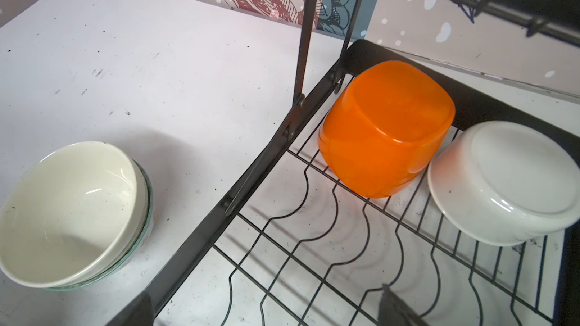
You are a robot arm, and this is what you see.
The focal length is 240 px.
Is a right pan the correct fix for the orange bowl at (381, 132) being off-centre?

yes

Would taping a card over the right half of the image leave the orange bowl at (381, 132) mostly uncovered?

no

